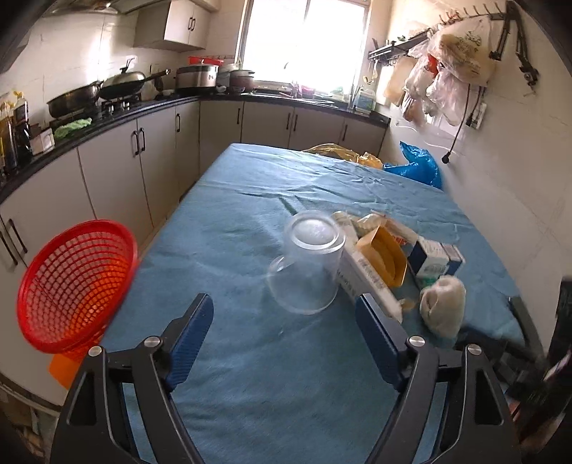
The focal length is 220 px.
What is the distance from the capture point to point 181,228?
0.849ft

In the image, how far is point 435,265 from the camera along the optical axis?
0.738ft

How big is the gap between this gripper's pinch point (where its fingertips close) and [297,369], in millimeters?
78

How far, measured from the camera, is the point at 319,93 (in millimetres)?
1723

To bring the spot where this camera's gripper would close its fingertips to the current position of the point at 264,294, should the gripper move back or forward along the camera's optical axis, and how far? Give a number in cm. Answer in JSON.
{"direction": "forward", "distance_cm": 7.9}

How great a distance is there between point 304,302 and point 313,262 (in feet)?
0.194

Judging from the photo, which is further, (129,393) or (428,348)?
(129,393)

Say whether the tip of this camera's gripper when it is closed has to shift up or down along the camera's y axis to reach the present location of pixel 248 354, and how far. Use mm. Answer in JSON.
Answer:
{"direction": "down", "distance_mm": 61}

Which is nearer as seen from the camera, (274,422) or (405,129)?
(274,422)

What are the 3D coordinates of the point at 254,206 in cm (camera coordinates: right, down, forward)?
(-4.5, -4.5, 32.5)

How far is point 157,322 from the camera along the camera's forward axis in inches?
6.30

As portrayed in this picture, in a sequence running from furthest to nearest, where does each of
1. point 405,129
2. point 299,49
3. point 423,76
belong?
point 299,49 > point 405,129 > point 423,76

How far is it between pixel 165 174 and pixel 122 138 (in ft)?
1.650

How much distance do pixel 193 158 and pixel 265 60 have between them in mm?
1206

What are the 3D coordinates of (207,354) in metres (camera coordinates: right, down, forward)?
(-0.062, 0.095, 0.151)

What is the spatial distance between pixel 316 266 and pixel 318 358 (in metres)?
0.081

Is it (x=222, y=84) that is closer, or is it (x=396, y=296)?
(x=396, y=296)

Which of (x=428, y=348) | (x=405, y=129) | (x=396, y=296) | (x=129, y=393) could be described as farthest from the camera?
(x=405, y=129)

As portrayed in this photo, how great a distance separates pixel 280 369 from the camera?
153 millimetres

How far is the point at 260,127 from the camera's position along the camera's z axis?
149.0cm

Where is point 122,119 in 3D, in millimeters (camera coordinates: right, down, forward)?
(-713, -520, 665)

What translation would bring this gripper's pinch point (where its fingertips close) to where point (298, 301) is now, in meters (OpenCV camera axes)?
(0.014, 0.028, 0.078)

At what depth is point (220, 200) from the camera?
1.068ft

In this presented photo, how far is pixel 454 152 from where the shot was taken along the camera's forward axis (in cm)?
66.7

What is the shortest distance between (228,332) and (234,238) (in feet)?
0.404

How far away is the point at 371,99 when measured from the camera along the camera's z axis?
5.135 ft

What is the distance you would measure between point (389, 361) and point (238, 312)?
0.482 feet
